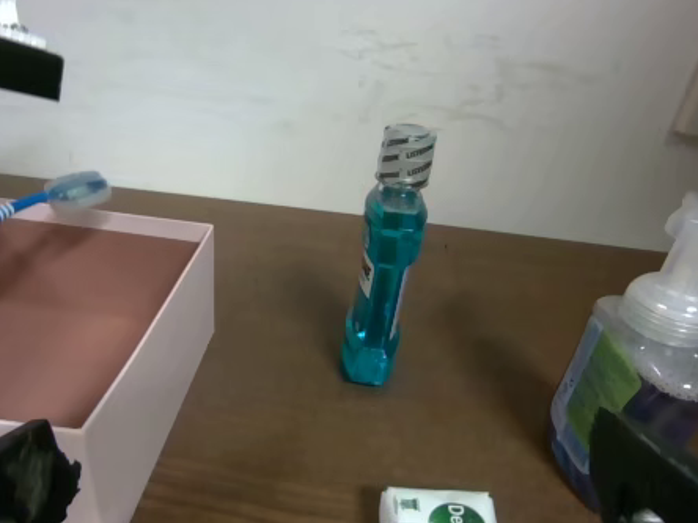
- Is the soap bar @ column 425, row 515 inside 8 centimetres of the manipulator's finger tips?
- No.
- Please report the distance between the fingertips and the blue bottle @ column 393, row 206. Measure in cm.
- Approximately 22.2 centimetres.
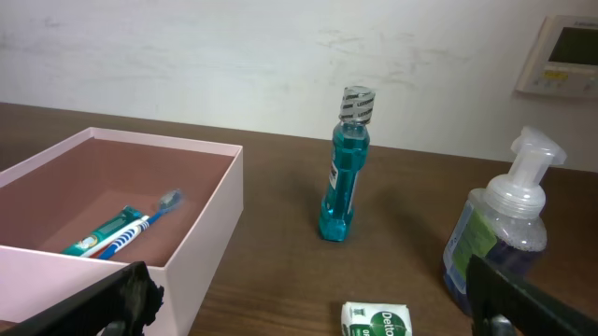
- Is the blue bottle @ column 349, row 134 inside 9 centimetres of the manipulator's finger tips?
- No.
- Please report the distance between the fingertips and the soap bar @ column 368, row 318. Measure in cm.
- Approximately 18.0 centimetres.
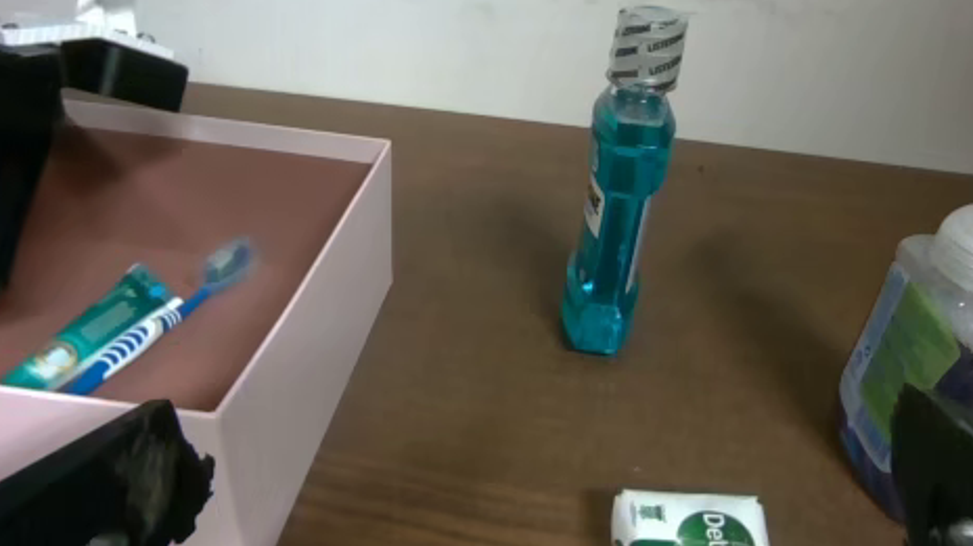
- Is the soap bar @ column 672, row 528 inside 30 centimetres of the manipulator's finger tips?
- Yes.
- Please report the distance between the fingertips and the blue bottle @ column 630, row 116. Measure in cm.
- Approximately 22.2 centimetres.
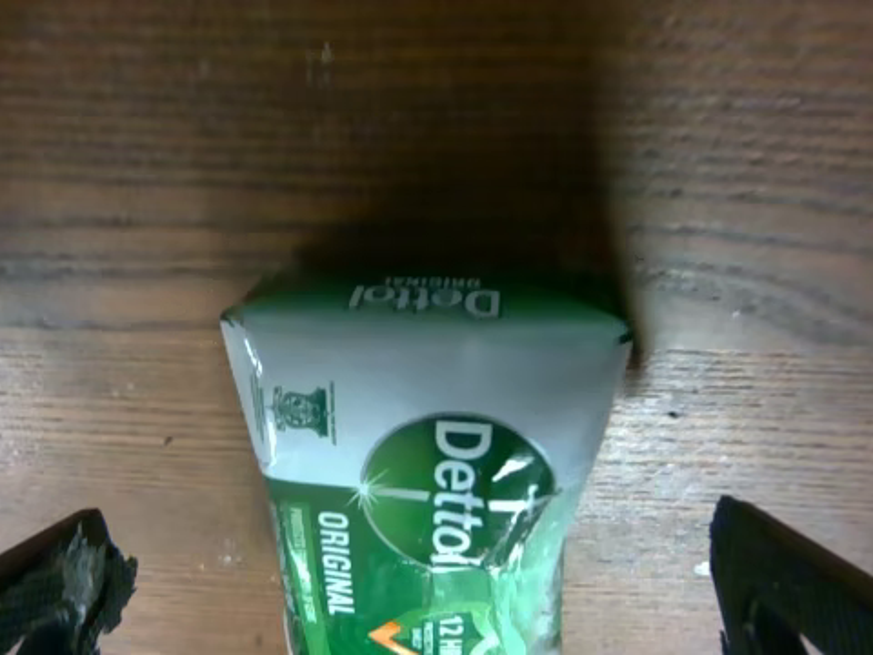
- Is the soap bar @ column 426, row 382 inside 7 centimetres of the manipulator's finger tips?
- Yes.
